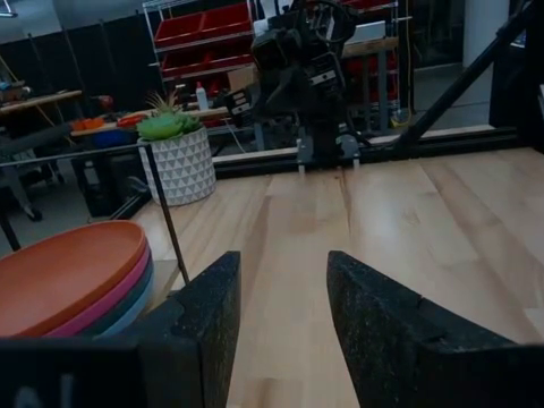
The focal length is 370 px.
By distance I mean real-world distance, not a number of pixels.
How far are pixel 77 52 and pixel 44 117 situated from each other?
93.7 cm

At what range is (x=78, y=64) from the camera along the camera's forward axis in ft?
13.30

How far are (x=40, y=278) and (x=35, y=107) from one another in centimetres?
400.1

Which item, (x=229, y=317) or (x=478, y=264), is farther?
(x=478, y=264)

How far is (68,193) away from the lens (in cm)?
404.5

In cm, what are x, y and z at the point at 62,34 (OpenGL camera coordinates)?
(-236.4, 191.4, -402.5)

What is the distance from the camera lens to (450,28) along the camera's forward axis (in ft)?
13.76

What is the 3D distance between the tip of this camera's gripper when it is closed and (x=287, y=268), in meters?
0.34

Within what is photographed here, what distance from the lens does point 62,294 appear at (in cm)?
30.0

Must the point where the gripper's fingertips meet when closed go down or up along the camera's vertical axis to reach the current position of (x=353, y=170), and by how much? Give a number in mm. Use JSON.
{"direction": "up", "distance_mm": 84}

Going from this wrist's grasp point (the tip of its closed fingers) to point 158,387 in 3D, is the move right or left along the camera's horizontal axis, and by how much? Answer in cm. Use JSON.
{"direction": "left", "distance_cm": 1.8}

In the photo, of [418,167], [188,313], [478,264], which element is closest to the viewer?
[188,313]

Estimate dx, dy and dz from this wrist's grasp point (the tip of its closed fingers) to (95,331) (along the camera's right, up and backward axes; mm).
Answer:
(-132, -71, -145)

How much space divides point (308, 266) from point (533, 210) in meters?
0.30

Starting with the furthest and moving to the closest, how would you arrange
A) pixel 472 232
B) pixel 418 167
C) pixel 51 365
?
pixel 418 167 → pixel 472 232 → pixel 51 365

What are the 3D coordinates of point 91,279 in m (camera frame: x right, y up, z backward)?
(-0.156, -0.065, -0.308)

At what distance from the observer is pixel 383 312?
0.07m

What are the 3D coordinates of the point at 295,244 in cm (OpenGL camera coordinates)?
(3.0, -5.4, -49.1)

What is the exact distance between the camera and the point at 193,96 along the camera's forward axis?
3.22 m

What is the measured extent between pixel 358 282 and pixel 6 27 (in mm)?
5526

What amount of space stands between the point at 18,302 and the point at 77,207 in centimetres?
365.6

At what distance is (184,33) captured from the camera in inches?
132.13

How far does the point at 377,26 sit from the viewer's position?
214.7cm

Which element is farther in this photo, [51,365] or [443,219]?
[443,219]

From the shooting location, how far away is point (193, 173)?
679 millimetres

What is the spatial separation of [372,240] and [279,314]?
168mm

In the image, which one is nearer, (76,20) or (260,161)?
(260,161)
